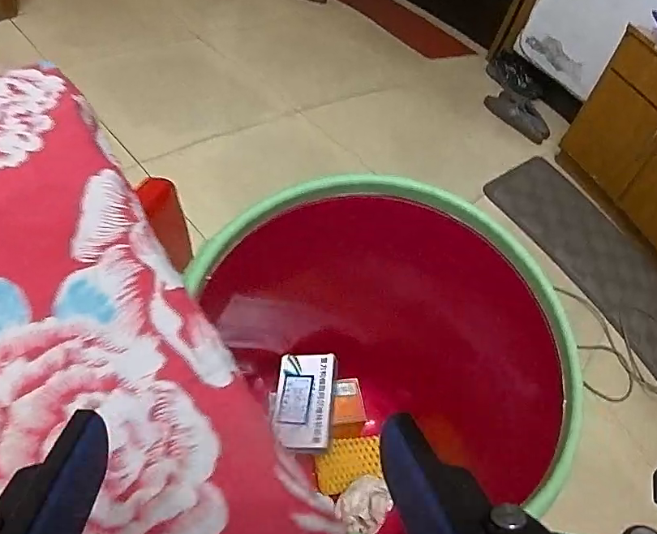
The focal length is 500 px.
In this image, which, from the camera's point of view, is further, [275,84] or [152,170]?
[275,84]

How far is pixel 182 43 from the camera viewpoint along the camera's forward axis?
1444mm

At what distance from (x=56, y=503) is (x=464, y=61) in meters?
2.30

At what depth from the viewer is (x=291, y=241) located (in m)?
0.34

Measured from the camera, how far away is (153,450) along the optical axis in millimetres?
164

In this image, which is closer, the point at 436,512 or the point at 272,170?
the point at 436,512

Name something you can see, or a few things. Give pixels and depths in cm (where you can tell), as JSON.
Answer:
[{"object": "crumpled tissue", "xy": [366, 499]}, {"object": "white medicine box", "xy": [305, 400], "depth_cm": 43.0}]

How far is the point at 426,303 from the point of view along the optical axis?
0.38 metres

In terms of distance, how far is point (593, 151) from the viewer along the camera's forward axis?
1512 millimetres

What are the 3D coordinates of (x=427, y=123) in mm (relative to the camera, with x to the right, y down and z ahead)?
(325, -453, 1527)

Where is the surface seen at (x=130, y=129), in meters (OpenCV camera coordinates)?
(-0.469, -0.339, 1.105)

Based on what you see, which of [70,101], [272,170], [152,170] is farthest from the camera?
[272,170]

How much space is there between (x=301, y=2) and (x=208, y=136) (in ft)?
3.82

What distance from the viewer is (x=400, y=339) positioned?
1.379 ft

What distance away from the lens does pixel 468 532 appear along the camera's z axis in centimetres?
7.4

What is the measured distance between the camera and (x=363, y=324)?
42.2cm

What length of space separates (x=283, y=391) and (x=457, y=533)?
14.84 inches

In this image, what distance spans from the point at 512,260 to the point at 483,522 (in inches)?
10.57
